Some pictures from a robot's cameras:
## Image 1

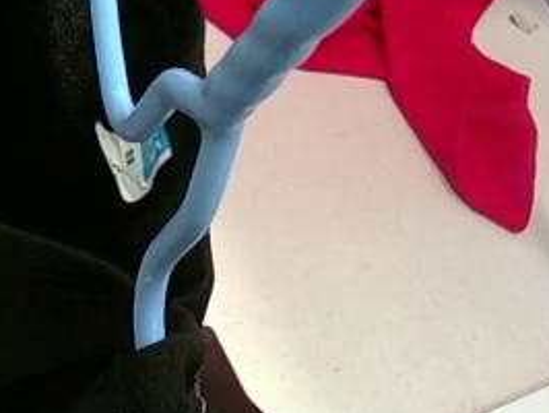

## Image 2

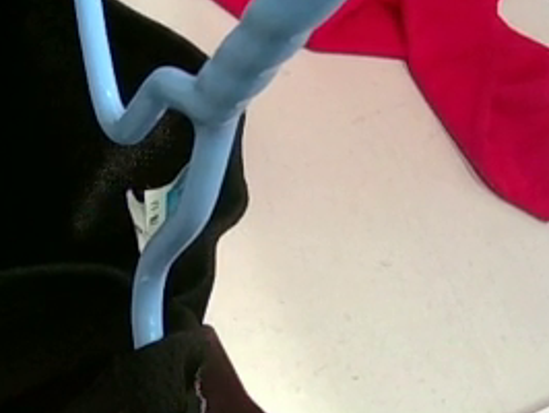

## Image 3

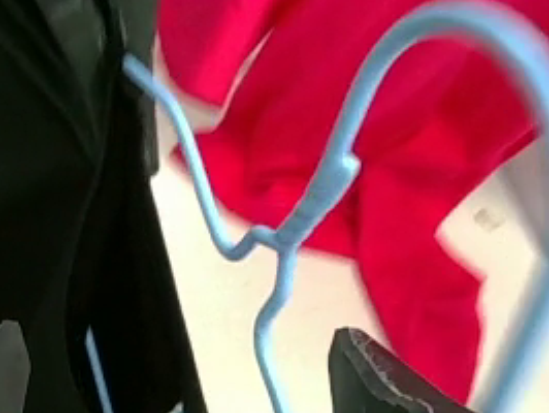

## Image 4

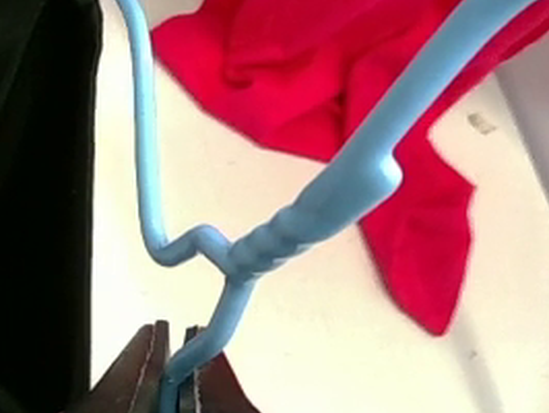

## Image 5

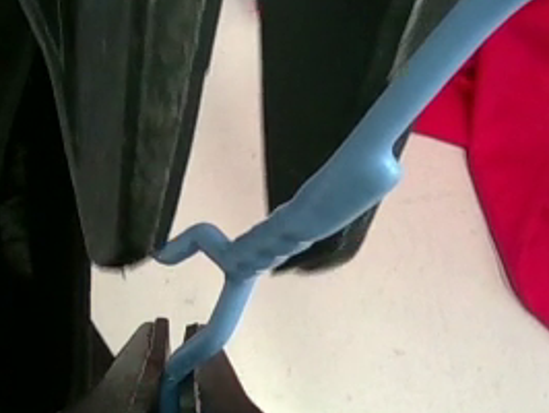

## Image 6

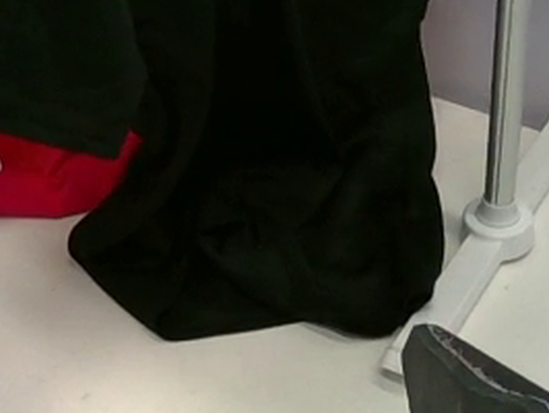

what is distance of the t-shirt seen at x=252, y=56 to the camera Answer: Around 0.63 m
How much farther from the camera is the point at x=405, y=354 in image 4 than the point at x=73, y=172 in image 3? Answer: 0.40 m
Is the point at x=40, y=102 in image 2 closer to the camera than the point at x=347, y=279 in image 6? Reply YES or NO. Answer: YES
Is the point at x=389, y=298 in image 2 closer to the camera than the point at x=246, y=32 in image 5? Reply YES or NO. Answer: YES
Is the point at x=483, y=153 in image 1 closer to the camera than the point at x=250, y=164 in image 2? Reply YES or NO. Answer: NO
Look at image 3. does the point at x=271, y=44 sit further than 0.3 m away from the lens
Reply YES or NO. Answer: YES
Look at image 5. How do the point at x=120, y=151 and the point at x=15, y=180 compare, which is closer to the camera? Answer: The point at x=120, y=151
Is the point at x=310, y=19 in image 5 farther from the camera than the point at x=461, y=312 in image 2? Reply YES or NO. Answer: NO
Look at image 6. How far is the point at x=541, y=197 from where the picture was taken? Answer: Around 0.73 m
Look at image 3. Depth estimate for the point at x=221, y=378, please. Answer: Around 0.64 m
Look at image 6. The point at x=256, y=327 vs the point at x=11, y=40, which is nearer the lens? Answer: The point at x=11, y=40
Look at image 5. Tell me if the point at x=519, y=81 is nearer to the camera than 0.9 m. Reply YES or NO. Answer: YES
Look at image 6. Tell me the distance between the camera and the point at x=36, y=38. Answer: Around 0.46 m
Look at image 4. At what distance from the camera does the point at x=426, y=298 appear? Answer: Around 0.69 m
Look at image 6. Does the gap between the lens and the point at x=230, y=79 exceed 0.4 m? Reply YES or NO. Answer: YES
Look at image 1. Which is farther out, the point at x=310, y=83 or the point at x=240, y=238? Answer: The point at x=310, y=83
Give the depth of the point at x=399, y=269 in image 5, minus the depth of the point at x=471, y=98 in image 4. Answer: -0.28 m
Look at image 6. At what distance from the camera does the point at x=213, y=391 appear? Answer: Around 0.60 m
